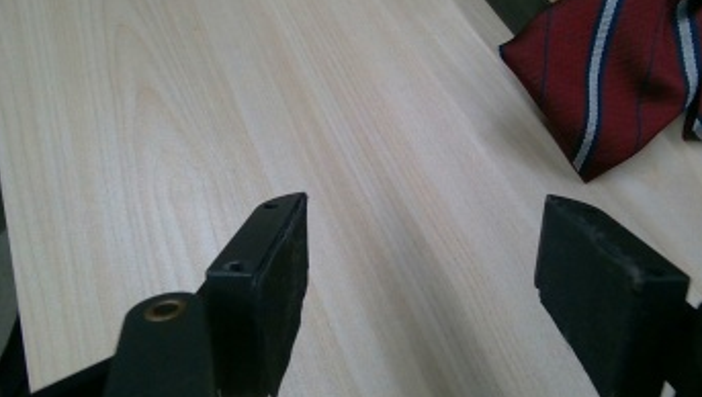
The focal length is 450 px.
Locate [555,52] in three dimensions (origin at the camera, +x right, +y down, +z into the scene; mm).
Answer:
(73, -52, 153)

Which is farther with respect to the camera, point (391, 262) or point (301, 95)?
point (301, 95)

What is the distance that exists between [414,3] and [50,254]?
19.0 cm

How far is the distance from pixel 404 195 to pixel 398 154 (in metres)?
0.02

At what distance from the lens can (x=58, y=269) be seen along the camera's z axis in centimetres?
18.3

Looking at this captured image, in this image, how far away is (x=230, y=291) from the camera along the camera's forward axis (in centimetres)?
7.2

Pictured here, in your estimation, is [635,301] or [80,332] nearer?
[635,301]

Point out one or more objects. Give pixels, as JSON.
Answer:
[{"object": "red striped bow tie", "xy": [684, 60]}]

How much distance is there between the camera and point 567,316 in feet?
0.28

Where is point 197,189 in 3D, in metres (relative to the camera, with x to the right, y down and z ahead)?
(-0.063, -0.004, 0.187)

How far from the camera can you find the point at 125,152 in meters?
0.20

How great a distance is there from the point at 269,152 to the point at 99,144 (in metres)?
0.08

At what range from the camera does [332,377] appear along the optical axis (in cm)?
15.5

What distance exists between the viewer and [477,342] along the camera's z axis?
0.15 m

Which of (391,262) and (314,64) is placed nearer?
(391,262)

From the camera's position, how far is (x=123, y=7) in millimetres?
230

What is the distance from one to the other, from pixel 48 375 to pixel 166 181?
0.08 metres

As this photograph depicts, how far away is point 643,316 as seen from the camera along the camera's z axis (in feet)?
0.22
